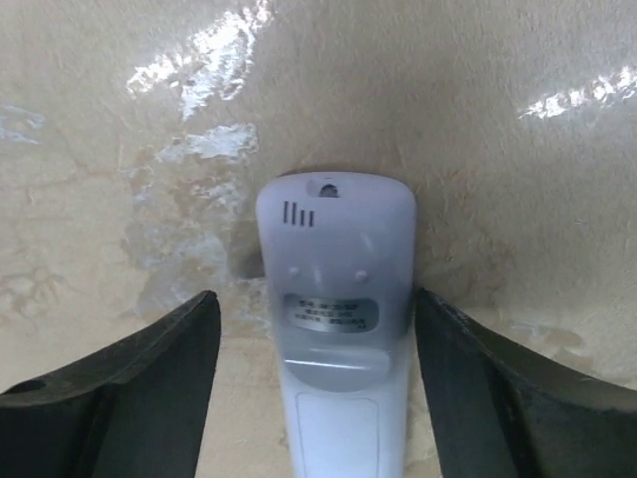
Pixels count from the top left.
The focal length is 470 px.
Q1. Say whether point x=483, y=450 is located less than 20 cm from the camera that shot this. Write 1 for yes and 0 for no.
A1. 1

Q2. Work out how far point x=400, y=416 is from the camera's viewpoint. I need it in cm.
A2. 16.1 cm

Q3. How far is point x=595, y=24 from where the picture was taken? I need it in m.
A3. 0.106 m

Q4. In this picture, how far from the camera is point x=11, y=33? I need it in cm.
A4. 13.2 cm

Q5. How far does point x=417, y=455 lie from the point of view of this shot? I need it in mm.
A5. 188 mm

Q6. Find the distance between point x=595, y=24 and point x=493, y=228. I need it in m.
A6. 0.056 m

